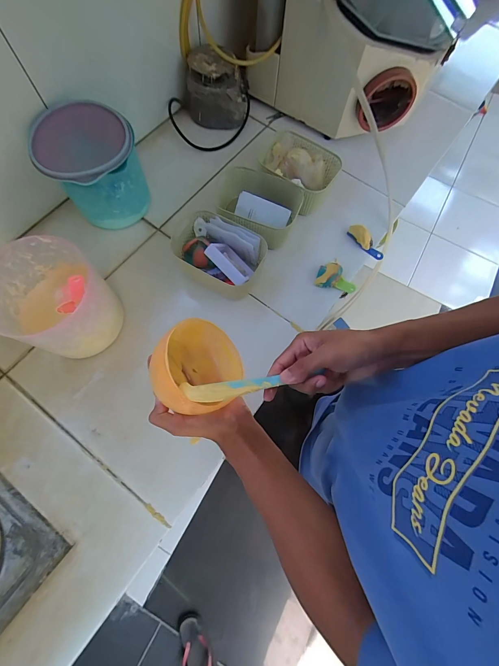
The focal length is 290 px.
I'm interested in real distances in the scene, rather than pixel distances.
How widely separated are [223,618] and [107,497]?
104.0 centimetres

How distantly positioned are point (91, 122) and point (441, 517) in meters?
0.71

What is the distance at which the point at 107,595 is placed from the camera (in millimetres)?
426

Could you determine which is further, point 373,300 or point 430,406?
point 373,300

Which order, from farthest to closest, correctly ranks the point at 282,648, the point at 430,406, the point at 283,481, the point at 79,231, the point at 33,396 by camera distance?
the point at 282,648 → the point at 79,231 → the point at 33,396 → the point at 283,481 → the point at 430,406

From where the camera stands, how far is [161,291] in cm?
66.0

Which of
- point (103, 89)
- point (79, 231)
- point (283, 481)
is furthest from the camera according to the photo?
point (103, 89)

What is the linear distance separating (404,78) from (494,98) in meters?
1.97

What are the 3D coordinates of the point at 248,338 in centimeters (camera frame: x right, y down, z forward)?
(-0.1, 1.3, 70.5)

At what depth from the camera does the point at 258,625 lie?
112.6 cm

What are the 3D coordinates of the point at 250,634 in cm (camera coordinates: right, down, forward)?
(0.5, 114.3, 110.6)

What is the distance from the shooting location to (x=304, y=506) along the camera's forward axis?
1.042 ft

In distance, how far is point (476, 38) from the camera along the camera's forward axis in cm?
94.9

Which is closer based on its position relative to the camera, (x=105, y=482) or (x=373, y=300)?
(x=105, y=482)

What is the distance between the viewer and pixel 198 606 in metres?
1.09

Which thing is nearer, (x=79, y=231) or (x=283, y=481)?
(x=283, y=481)

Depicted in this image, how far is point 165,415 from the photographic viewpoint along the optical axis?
34.0 centimetres

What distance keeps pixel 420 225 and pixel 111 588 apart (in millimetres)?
2007

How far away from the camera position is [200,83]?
25.59 inches

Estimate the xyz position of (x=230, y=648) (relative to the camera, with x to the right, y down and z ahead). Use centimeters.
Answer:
(-6.9, 115.2, 106.5)

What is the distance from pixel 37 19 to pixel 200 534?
5.482 feet

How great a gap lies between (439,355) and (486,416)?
12.0 cm

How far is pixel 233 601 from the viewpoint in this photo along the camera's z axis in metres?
1.14
